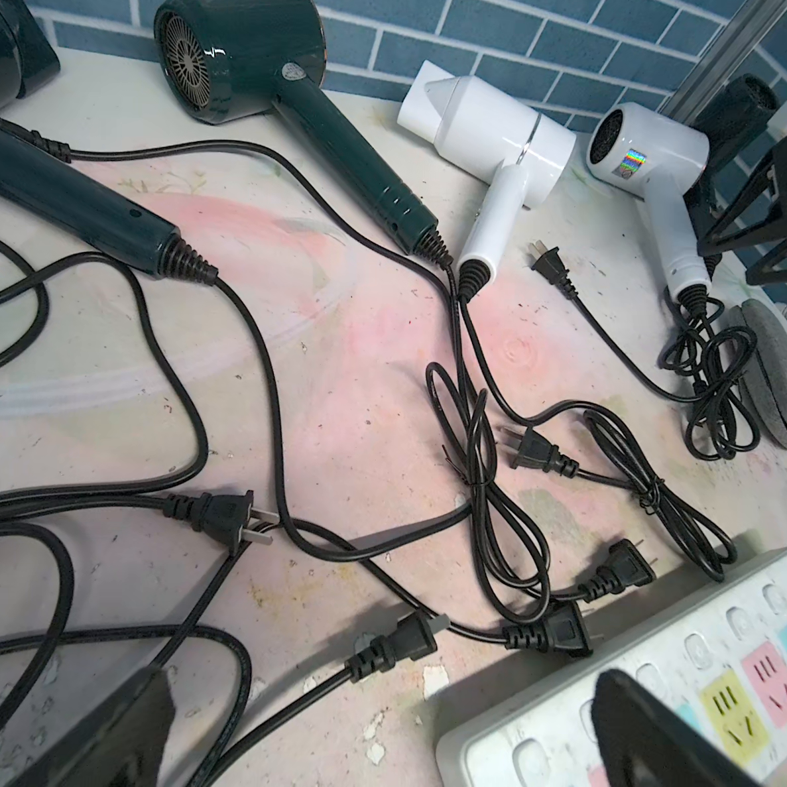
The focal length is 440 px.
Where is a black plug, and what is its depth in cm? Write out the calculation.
Location: (559, 633)
Endpoints: (505, 642), (584, 627)
Size in pixels = √((584 - 505)² + (642 - 627)²) = 80 px
Actual size ≈ 4.5 cm
Depth = focal length × actual size / size in pixels = 440 × 4.5 / 80 = 24.8 cm
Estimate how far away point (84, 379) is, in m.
0.230
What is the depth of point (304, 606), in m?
0.216
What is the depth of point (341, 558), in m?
0.221
